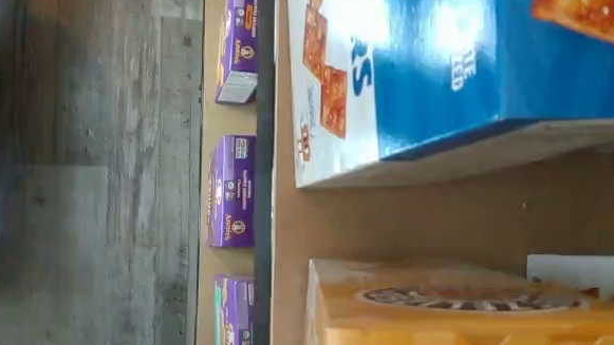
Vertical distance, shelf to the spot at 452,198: 0.0 cm
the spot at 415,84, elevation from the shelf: 16.6 cm
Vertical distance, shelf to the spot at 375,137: 13.2 cm
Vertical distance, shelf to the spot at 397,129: 15.1 cm
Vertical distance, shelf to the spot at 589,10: 21.7 cm
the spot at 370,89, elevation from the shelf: 13.0 cm
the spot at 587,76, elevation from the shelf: 21.7 cm
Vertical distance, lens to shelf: 32.9 cm
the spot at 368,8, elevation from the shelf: 13.1 cm
